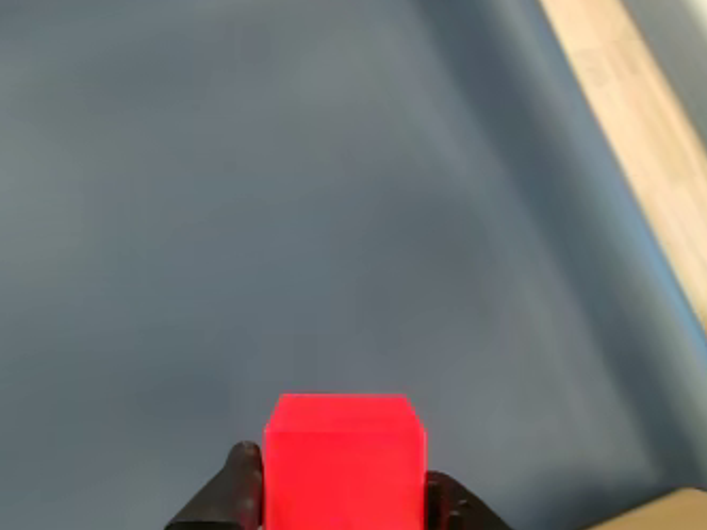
Input: How much distance separates the camera from the point at (173, 239)? Give it in cm. No need to be exact.
Output: Roughly 19 centimetres.
Input: Distance of the point at (527, 147) from the lens? Give it in cm. No need to be exact.
Output: Roughly 22 centimetres.
Input: Order the point at (92, 335) and the point at (588, 307) by distance to the camera: which is closest?
Output: The point at (92, 335).
Input: How far away from the viewer does the point at (54, 11) sit? Give it in cm. No need to be exact.
Output: Roughly 20 centimetres.
Input: How far from the camera would you say the point at (273, 60) is? Give it in cm. No need to be exact.
Output: Roughly 20 centimetres.
Input: Calculate the distance from the point at (588, 307) to the point at (54, 11). Give it in cm. No need to be exact.
Output: Roughly 24 centimetres.
Input: the point at (218, 160) further than 30 centimetres from cam
Yes or no?
Output: No.
